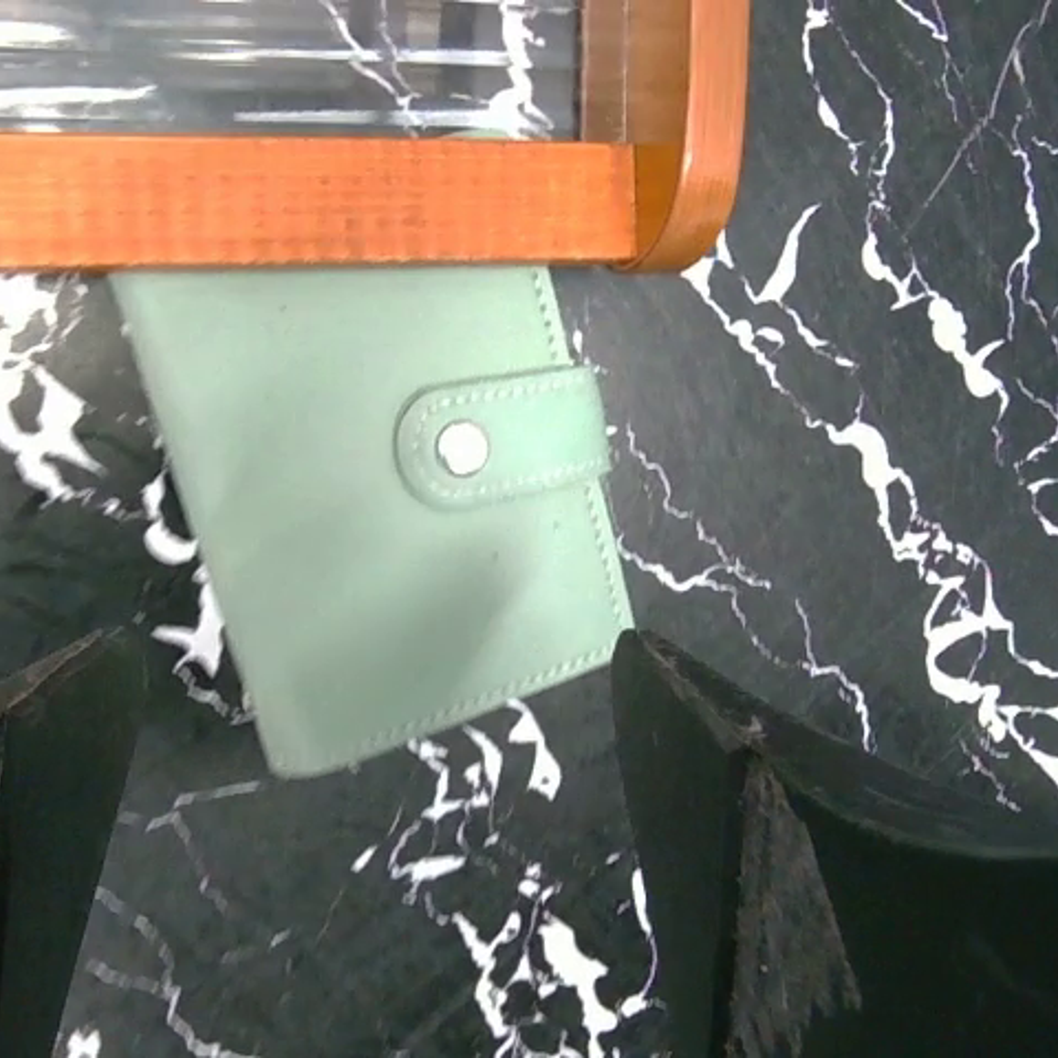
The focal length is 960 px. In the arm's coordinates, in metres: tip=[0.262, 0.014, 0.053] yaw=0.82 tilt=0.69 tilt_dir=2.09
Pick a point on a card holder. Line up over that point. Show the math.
Card holder: at (389, 508)
Going straight down, the gripper lands at: (339, 601)
Gap right in the picture ≈ 0.010 m
Gap up in the picture ≈ 0.017 m
Picture right, in the arm's axes = (cos(yaw), sin(yaw)) = (cos(0.82), sin(0.82)) = (0.682, 0.731)
Picture up, in the arm's axes = (-sin(yaw), cos(yaw)) = (-0.731, 0.682)
Move = gap right * picture right + gap up * picture up = 0.010 * (0.682, 0.731) + 0.017 * (-0.731, 0.682) = (-0.006, 0.019) m
New position = tip + move = (0.262, 0.014) + (-0.006, 0.019) = (0.256, 0.033) m
Distance to move = sqrt((-0.006)^2 + 0.019^2) = 0.01992 m
Lined up before moving (within 0.02 m)? 0.01992 < 0.02, so yes
